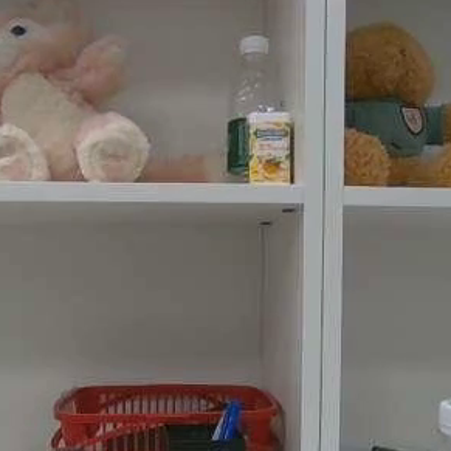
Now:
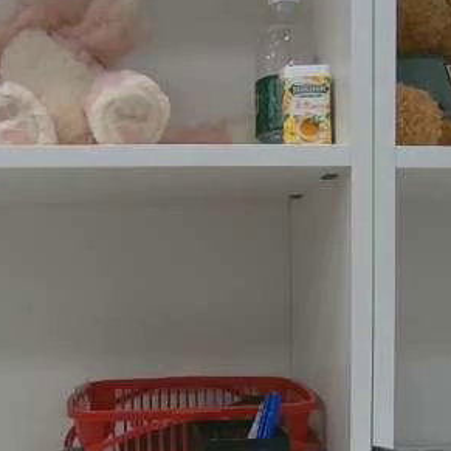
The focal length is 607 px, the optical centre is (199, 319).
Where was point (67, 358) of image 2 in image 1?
[57, 366]
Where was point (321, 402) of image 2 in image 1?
[281, 409]
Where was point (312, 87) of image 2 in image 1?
[274, 131]
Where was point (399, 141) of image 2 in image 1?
[347, 182]
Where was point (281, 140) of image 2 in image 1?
[247, 177]
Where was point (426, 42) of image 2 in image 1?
[384, 88]
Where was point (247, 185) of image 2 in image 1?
[218, 215]
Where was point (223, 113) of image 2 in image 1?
[200, 149]
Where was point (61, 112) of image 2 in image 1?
[53, 147]
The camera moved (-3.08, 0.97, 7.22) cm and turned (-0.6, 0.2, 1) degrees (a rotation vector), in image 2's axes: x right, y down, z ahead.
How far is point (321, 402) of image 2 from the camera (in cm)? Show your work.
Match in image 1: (281, 409)
Lens distortion: small
With the camera's turn undone = (281, 409) rotated by (0.6, -0.2, -1) degrees = (280, 401)
Shift in x = 280 - 321 = -41 px
Pixels from centre = 280 - 199 = 81 px
Depth = (focal length * move right - pixels from centre * move ahead) / shift = (607 * (-3.08) - 81 * 7.22) / (-41) = (-1869.56 - 584.82) / (-41) = -2454.38 / (-41) = 59.9 cm
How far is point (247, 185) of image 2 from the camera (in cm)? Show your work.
Match in image 1: (218, 215)
Lens distortion: small
With the camera's turn undone = (218, 215) rotated by (0.6, -0.2, -1) degrees = (214, 208)
Shift in x = 214 - 247 = -33 px
Pixels from centre = 214 - 199 = 15 px
Depth = (focal length * move right - pixels from centre * move ahead) / shift = (607 * (-3.08) - 15 * 7.22) / (-33) = (-1869.56 - 108.3) / (-33) = -1977.86 / (-33) = 59.9 cm
